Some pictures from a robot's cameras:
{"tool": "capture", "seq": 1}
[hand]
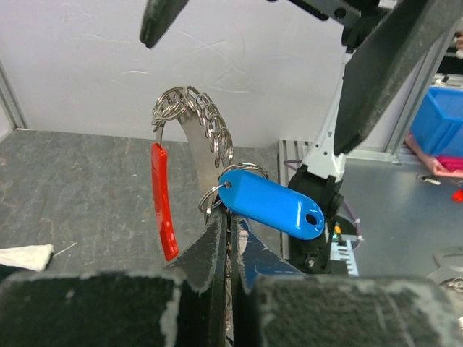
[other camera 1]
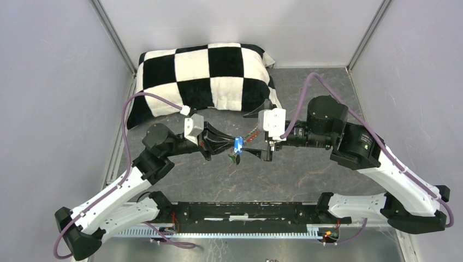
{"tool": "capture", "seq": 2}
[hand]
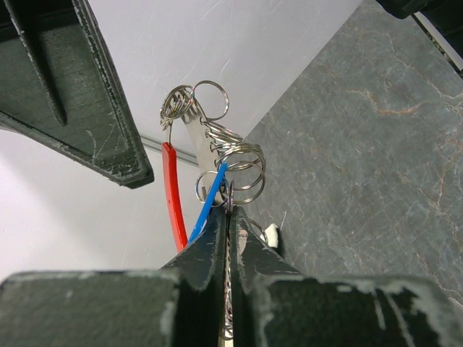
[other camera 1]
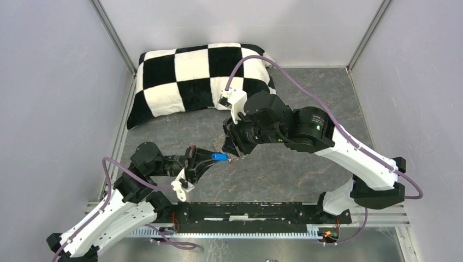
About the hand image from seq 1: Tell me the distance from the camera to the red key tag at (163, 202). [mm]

208 mm

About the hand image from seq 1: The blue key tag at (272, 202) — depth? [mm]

126 mm

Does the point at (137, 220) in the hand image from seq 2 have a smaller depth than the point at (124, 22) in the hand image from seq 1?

no

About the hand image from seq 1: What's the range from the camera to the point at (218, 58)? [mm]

716 mm

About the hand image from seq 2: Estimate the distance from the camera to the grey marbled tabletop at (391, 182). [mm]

446 mm

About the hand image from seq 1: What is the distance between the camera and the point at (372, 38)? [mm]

140 mm

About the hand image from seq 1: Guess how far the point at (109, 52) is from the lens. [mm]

732 mm

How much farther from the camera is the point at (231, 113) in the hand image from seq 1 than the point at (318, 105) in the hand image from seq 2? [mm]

125 mm

